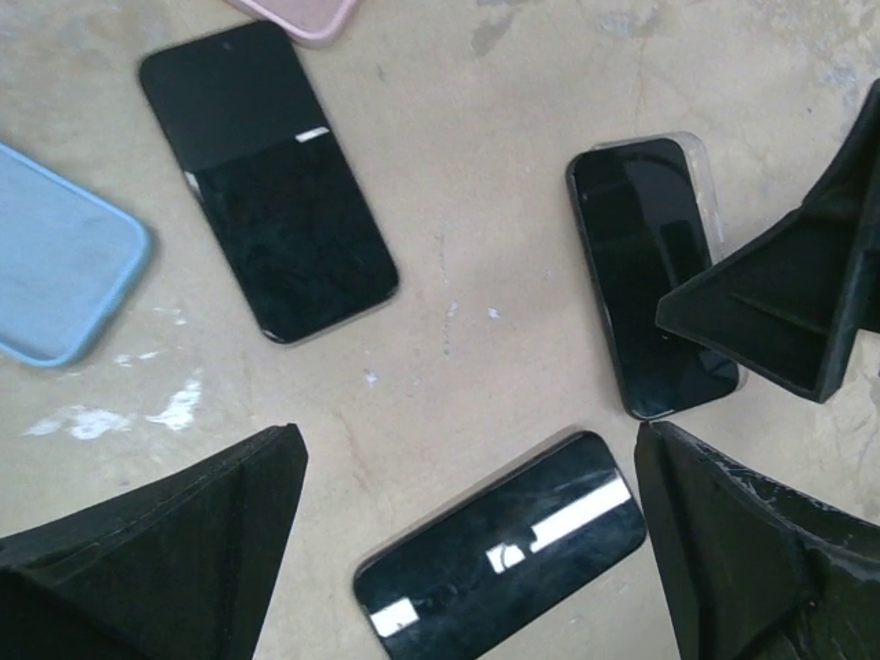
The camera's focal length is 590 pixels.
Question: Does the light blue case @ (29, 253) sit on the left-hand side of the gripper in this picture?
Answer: yes

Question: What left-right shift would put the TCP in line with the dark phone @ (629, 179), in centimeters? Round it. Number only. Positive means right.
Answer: 8

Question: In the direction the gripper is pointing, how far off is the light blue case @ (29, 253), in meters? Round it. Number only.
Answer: 0.12

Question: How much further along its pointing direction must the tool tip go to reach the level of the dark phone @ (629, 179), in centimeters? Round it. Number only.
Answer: 19

